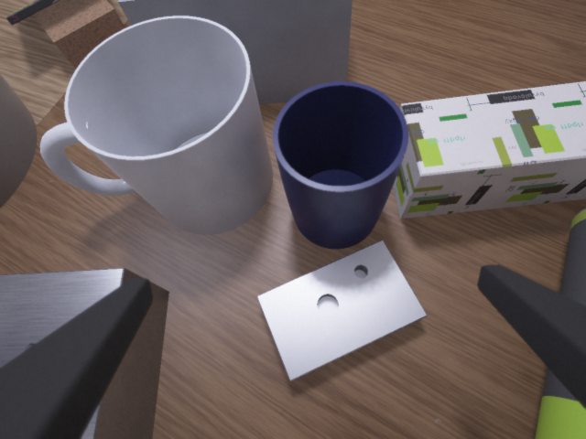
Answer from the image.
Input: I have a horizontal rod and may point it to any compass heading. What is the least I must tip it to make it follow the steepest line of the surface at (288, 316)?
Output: 0°
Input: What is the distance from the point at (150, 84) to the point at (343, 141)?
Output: 11 cm
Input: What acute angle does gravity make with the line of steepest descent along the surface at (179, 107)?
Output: 1°
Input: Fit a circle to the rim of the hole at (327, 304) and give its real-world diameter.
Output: 1 cm
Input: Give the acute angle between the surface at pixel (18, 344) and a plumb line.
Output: 90°
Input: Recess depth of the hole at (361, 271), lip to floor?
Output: 1 cm
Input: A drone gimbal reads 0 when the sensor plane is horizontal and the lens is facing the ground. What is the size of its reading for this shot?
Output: 24°
